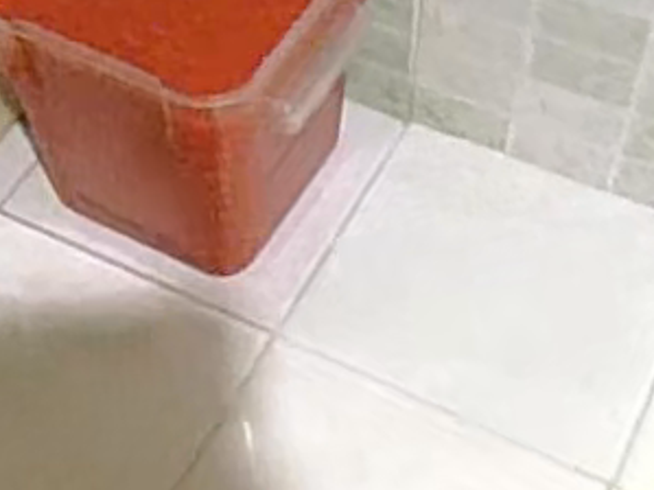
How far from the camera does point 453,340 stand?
29.71 inches

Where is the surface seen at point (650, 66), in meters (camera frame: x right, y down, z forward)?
(0.178, -0.098, 0.730)

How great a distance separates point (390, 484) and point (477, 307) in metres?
0.121

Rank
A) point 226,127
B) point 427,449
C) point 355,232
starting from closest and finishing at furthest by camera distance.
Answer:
1. point 226,127
2. point 427,449
3. point 355,232

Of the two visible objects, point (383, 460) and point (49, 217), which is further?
point (49, 217)

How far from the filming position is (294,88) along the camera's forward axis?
66.4 centimetres

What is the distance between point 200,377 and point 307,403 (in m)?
0.062

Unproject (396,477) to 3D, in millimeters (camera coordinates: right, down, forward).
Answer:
(37, 124, 708)

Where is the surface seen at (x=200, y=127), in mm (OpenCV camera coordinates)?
(-63, -58, 647)

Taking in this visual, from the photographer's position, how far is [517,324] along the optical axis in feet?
2.490

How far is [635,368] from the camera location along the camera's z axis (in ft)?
2.433

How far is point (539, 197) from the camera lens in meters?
0.805

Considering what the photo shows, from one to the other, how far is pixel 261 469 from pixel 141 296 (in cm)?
13.3

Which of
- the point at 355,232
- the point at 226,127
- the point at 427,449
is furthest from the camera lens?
the point at 355,232

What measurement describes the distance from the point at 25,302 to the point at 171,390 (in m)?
0.112

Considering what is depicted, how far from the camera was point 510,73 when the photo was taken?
2.571 feet

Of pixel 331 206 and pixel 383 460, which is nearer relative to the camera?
pixel 383 460

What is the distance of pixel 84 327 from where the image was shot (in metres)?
0.763

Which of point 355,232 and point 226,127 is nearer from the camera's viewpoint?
point 226,127

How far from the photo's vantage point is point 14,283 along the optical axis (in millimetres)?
782

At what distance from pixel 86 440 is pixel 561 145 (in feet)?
1.101

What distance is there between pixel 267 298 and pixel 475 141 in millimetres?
177

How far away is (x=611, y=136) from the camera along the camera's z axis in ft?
2.565
